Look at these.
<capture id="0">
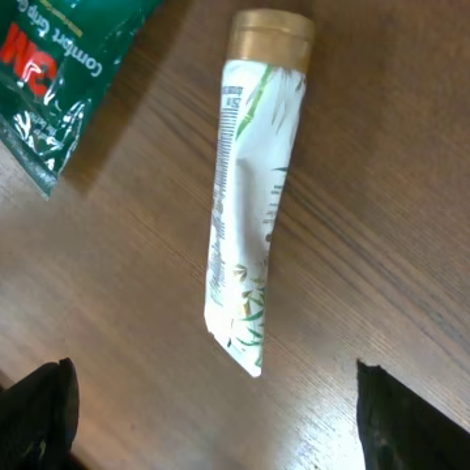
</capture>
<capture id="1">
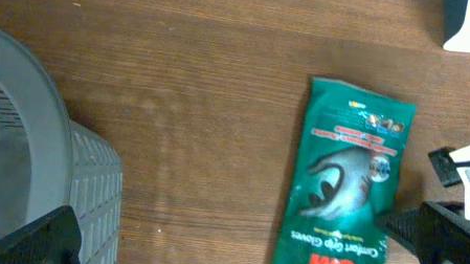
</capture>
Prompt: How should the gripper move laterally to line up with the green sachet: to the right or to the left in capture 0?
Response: Left

